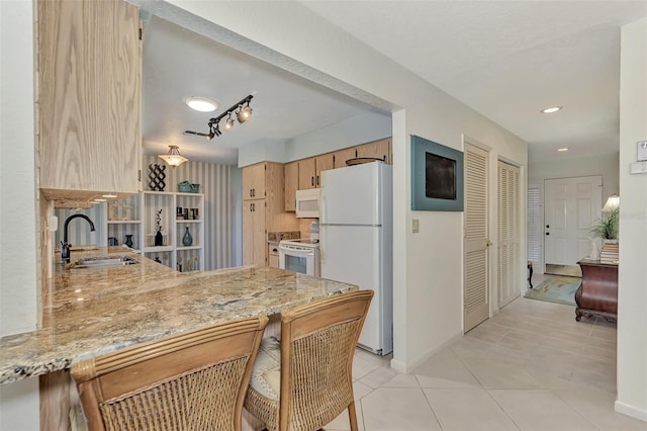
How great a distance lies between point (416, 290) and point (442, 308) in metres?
0.52

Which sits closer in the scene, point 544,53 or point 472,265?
point 544,53

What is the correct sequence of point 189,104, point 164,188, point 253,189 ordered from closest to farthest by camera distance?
point 189,104
point 253,189
point 164,188

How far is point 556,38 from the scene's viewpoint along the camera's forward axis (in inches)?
77.5

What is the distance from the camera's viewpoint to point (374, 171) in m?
2.66

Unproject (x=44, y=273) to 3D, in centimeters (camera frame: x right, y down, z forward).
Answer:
(-140, 29, 153)

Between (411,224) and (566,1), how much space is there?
158cm

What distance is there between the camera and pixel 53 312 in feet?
3.56

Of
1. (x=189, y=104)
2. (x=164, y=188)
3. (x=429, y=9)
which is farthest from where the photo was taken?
(x=164, y=188)

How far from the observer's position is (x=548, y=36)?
6.40ft

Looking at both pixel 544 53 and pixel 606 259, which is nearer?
pixel 544 53

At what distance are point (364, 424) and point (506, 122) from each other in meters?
3.61

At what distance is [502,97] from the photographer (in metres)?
2.92

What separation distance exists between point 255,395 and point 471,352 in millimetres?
2303

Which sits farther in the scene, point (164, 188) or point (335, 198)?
point (164, 188)

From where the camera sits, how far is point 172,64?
2.20 m

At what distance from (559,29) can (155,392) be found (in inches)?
106

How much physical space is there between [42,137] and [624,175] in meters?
2.86

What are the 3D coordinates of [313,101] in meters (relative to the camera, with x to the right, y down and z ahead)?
(-0.09, -1.11, 2.98)

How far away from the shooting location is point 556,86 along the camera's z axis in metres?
2.68

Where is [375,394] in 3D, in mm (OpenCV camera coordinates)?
(360, 1232, 2104)

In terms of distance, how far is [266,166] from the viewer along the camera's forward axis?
4.35m

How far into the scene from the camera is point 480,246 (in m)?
3.38
